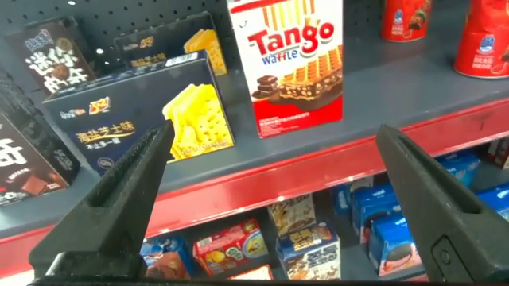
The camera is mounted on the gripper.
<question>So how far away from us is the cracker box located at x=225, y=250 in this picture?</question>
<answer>About 58.8 cm.</answer>
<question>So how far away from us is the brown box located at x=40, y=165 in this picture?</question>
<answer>About 28.8 cm.</answer>
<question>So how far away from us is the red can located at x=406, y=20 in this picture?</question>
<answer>About 41.8 cm.</answer>
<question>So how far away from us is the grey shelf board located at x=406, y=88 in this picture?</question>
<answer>About 33.5 cm.</answer>
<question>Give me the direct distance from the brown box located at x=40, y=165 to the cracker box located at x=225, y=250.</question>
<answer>My estimate is 40.4 cm.</answer>
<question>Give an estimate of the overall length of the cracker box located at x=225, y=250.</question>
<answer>About 15.1 cm.</answer>
